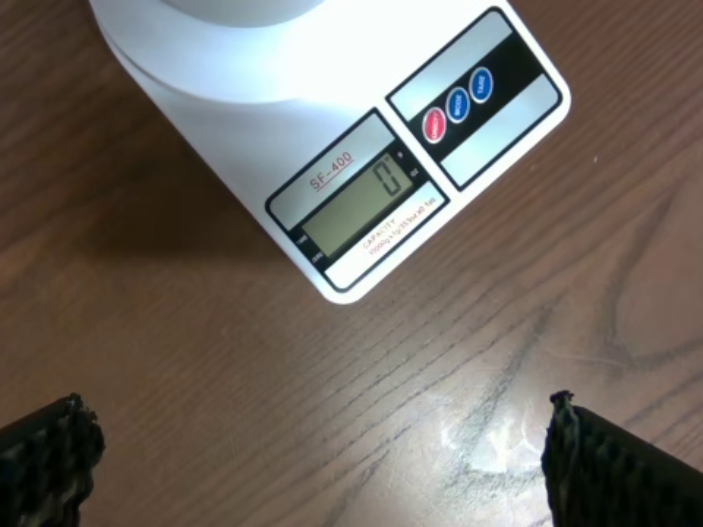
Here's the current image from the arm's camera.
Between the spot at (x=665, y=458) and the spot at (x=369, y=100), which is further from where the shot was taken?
the spot at (x=369, y=100)
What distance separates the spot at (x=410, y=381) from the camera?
0.238 m
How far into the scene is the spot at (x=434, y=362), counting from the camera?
0.239 m
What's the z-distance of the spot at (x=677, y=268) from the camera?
0.249 m
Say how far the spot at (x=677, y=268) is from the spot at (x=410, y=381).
0.148 m
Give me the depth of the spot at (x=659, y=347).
0.249 m
